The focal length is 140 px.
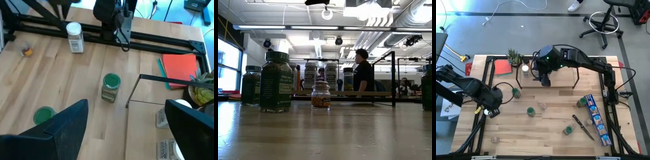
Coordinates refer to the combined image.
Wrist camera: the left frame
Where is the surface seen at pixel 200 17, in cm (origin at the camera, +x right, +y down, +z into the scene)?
(128.5, -86.6, 192.2)

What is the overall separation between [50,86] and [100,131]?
213mm

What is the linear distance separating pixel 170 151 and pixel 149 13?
6.439ft

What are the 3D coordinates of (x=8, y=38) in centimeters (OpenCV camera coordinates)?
(-36.2, -15.1, 54.3)

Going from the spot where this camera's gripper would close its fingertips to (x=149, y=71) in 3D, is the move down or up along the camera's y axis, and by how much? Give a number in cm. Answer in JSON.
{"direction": "up", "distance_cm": 4.8}

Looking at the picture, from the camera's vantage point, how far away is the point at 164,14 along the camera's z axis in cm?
189.5

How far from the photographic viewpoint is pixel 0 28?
1.655 ft

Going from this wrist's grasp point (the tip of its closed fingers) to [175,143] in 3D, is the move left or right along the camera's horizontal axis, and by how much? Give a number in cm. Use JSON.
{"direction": "right", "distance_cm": 11.2}

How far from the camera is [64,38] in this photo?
1.861ft

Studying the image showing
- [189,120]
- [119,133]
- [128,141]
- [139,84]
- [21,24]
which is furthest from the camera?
[21,24]

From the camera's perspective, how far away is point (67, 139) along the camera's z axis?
0.234 ft

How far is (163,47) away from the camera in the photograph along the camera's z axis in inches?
21.80

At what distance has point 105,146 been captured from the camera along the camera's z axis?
0.39m

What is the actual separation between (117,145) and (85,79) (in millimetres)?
227

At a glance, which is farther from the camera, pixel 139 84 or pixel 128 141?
pixel 139 84

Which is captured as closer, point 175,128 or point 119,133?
point 175,128

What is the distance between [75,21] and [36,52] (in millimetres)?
209

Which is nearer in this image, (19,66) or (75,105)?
(75,105)

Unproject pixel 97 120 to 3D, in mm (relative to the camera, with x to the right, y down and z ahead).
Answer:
(-27, 118, 422)

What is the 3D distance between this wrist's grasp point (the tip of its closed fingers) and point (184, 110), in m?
0.04

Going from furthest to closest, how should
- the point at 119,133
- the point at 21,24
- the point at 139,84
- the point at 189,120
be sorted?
the point at 21,24, the point at 139,84, the point at 119,133, the point at 189,120

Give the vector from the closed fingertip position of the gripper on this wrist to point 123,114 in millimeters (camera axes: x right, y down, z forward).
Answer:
(35, 86, 324)

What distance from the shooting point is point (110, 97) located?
0.41 metres

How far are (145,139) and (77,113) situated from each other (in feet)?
1.07

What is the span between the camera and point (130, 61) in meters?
0.53

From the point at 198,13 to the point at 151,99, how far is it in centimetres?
214.9

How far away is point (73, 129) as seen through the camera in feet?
0.26
